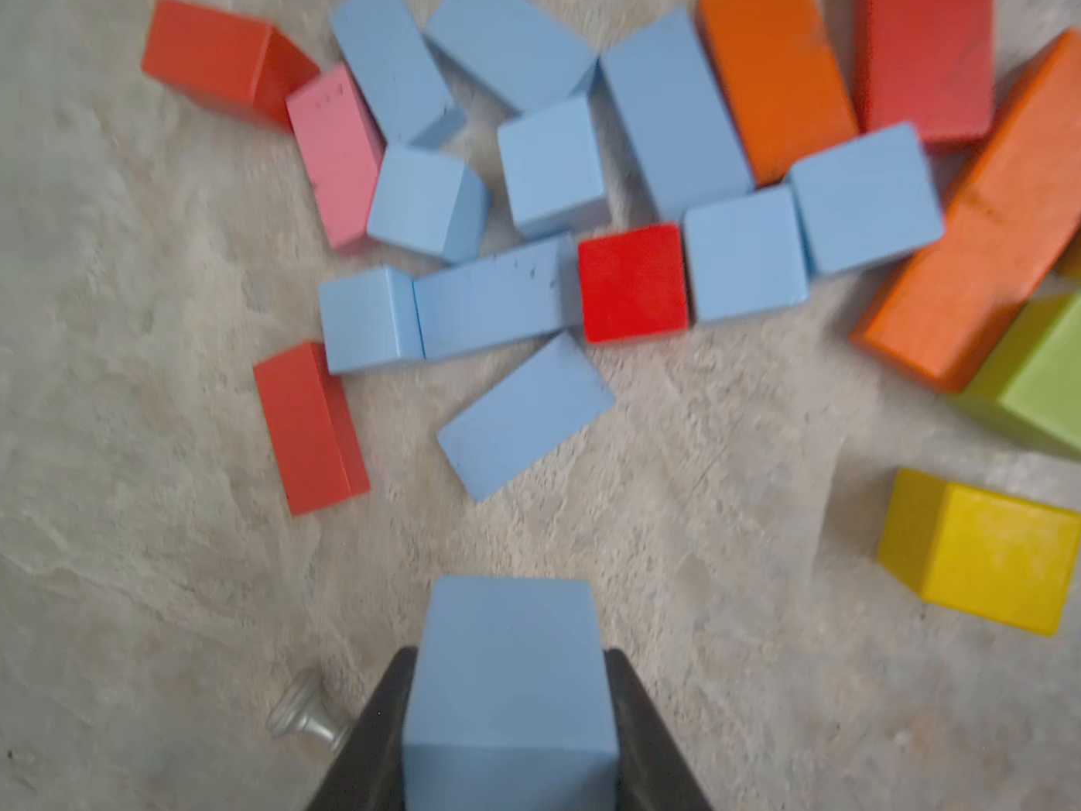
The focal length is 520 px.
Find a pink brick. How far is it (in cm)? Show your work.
Pixel: (333, 125)
Opposite edges: (319, 76), (366, 227)
Apparent size = sqrt((366 - 319)**2 + (227 - 76)**2) = 158 px
Actual size ~ 5.6 cm
Depth = focal length * actual size / apparent size = 520 * 5.6 / 158 = 18.4 cm
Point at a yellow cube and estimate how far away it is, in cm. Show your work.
Pixel: (983, 551)
Opposite edges: (962, 610), (993, 492)
Apparent size = sqrt((993 - 962)**2 + (610 - 492)**2) = 122 px
Actual size ~ 2.9 cm
Depth = focal length * actual size / apparent size = 520 * 2.9 / 122 = 12.4 cm
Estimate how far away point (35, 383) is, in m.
0.259
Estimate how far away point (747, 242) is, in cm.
14.1
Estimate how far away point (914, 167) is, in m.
0.130
